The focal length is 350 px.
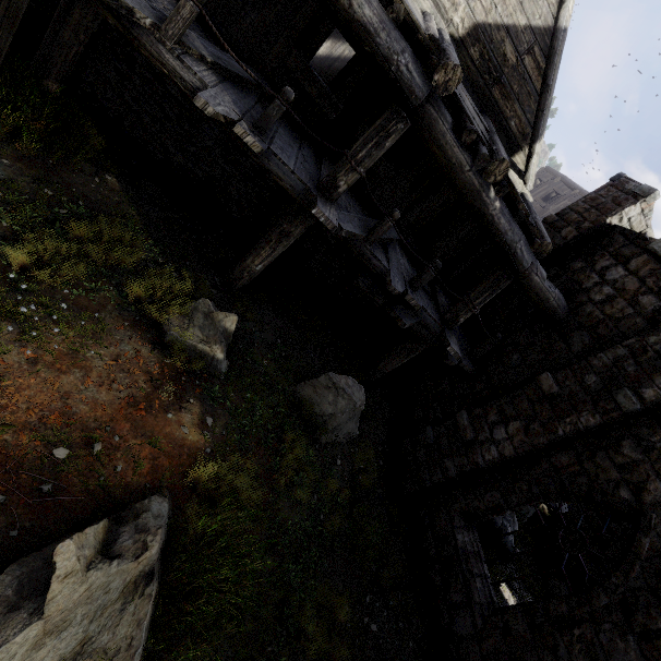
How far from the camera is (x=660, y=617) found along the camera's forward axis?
5.07 metres

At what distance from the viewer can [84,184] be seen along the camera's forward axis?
5.95 meters

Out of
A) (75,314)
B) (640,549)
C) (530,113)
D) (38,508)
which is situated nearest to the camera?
(38,508)

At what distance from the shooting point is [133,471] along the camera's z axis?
12.4ft

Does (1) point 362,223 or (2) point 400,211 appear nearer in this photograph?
(1) point 362,223

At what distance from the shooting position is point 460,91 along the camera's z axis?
20.1 feet

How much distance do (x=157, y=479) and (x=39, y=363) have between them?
1796 mm

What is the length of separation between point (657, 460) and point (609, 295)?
3766 mm

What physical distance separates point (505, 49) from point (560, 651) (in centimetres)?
1070

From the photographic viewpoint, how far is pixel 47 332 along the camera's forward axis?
3.95 metres

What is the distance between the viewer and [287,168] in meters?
5.64

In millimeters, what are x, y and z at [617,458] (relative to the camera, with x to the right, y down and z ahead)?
(5137, 2299, 6337)

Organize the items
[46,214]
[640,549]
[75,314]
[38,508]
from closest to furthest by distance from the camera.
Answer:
[38,508] → [75,314] → [46,214] → [640,549]

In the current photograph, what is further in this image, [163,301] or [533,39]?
[533,39]

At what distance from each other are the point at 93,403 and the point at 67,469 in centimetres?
76

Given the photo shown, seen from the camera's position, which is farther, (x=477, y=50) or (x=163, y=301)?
(x=477, y=50)

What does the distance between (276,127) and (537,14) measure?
5377 mm

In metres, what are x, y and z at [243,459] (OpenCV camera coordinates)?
(-1.21, 1.79, 4.81)

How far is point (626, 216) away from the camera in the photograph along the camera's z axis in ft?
29.3

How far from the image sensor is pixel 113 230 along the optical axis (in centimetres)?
557

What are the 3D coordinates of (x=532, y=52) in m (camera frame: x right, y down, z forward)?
(4.01, -5.51, 7.00)

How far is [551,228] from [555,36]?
15.1 ft

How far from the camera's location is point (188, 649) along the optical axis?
3.24 m
